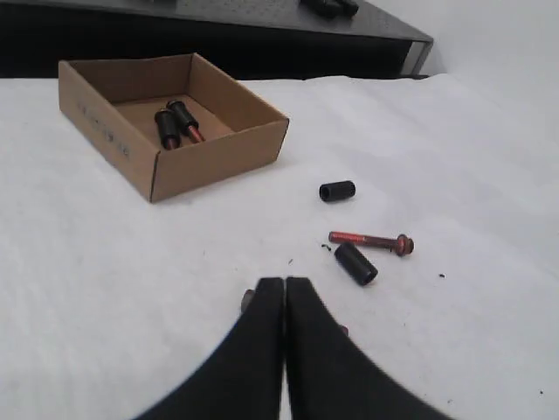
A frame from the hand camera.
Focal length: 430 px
Q: What's the depth to the spot at pixel [14, 248]? Measure in cm. Return JSON.
A: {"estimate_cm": 26.5}
Q: Looking at this photo, what's the depth of the spot at pixel [19, 122]? Measure in cm. Return JSON.
A: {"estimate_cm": 36.2}
Q: depth from camera for the spot at pixel [19, 76]
Measure in cm. Return JSON.
A: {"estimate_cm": 45.0}
Q: Based on this photo, what's the distance between the spot at pixel [339, 189] and the spot at pixel [370, 17]? Measure in cm. Return JSON.
A: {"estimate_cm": 58.1}
Q: Work out how far the spot at pixel [84, 291] is from the spot at pixel [14, 248]. Measure in cm. Return JSON.
A: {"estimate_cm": 5.3}
Q: Depth reading at the spot at pixel [494, 55]? Measure in cm. Return JSON.
A: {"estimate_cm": 77.9}
